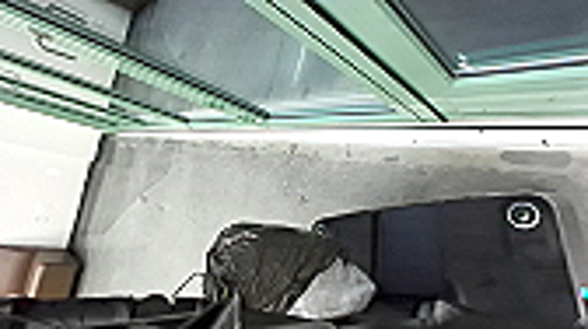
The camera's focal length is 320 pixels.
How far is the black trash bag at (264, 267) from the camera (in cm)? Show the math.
Real span ~ 23.7 cm
Endpoints: (207, 261), (318, 274)
Span in the image = sqrt((318 - 207)**2 + (274 - 261)**2) = 112 px
Distance from the camera = focal length * real span / span in the image = 320 * 23.7 / 112 = 67.7 cm
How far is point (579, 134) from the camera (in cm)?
80.0
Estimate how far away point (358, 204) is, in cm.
120.1
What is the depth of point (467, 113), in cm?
95.9
